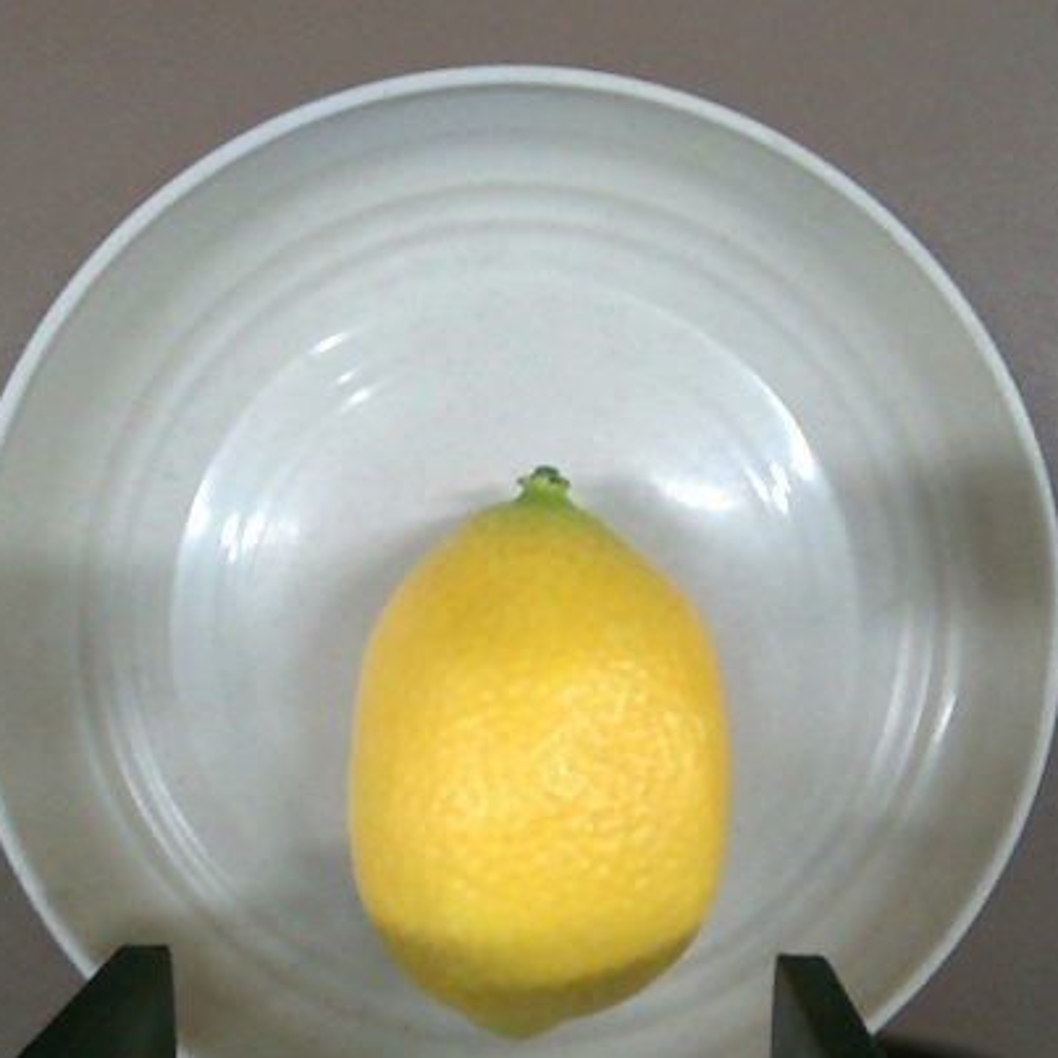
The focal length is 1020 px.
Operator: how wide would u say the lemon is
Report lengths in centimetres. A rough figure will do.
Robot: 7
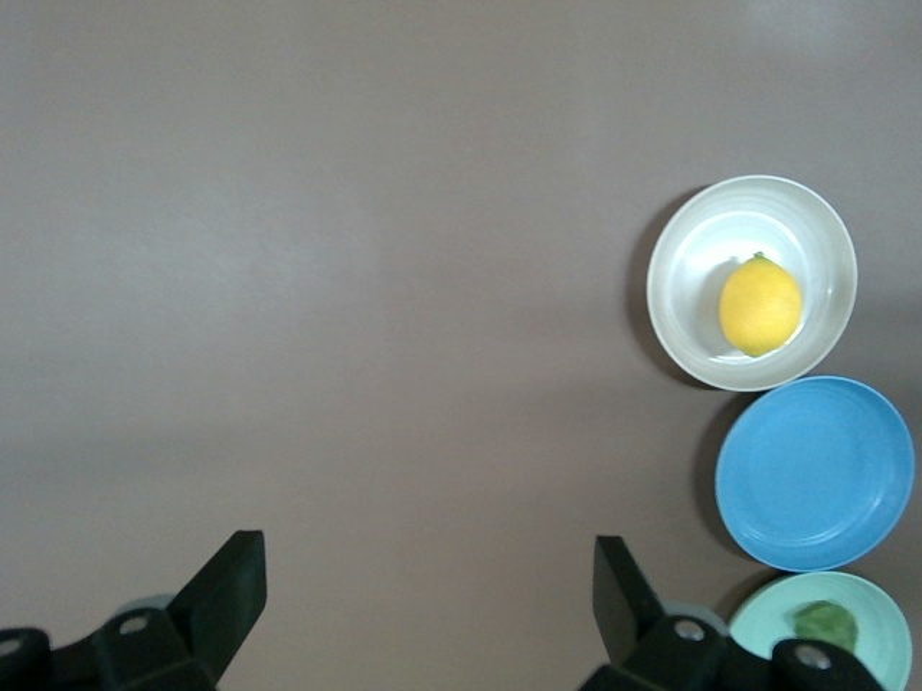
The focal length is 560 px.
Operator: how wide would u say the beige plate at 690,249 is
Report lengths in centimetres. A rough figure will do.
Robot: 20
